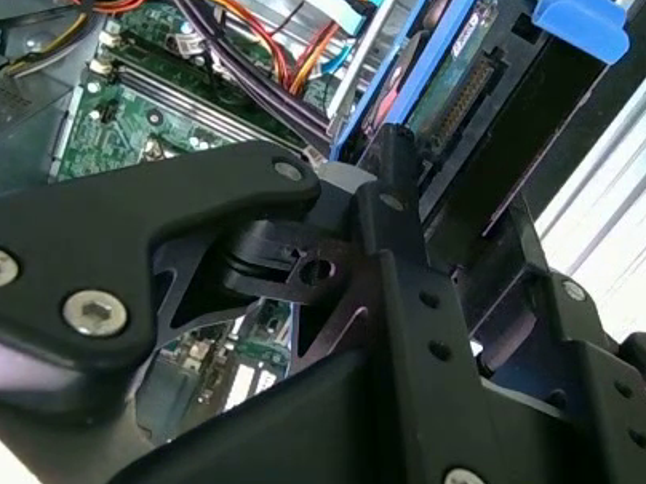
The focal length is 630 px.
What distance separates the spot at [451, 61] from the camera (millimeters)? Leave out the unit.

152

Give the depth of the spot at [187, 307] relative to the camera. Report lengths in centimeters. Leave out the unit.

11

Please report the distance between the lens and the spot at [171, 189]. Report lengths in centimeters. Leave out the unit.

10

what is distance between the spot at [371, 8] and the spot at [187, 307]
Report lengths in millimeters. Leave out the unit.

160

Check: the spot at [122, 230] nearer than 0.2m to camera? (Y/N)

Y

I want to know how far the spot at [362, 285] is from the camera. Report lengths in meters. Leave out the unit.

0.10

